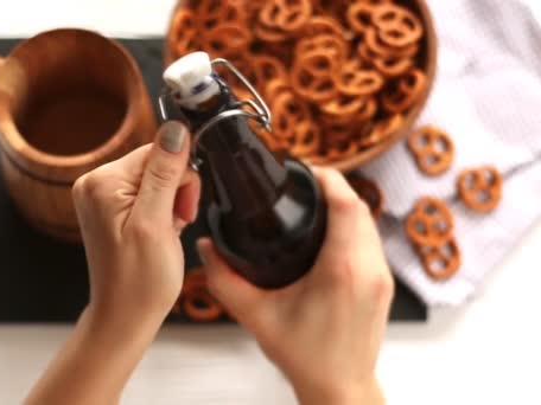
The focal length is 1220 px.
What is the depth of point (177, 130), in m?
0.67
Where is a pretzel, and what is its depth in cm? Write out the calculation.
Position in the image: (323, 45)
Edge pixels: (297, 45), (347, 46)
Span in the image = sqrt((347 - 297)**2 + (46 - 45)**2) = 50 px
Actual span ~ 3.7 cm
Distance = focal length * actual span / span in the image = 1220 * 3.7 / 50 = 90.3 cm
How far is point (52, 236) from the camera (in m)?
0.90
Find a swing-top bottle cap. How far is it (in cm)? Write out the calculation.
Position in the image: (191, 78)
Edge pixels: (189, 53), (193, 105)
Span in the image = sqrt((193 - 189)**2 + (105 - 53)**2) = 52 px
Actual span ~ 2.7 cm
Distance = focal length * actual span / span in the image = 1220 * 2.7 / 52 = 63.3 cm
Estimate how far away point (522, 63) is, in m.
0.95
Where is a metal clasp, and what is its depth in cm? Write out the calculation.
Position in the image: (239, 110)
Edge pixels: (163, 120), (260, 96)
Span in the image = sqrt((260 - 163)**2 + (120 - 96)**2) = 100 px
Actual span ~ 5.8 cm
Distance = focal length * actual span / span in the image = 1220 * 5.8 / 100 = 70.8 cm
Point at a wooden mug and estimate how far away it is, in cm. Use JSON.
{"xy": [48, 109], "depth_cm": 86.3}
